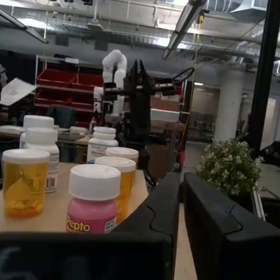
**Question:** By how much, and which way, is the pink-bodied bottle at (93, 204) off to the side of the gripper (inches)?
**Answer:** left 2.9

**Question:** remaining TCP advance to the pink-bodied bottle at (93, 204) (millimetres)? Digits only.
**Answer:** 103

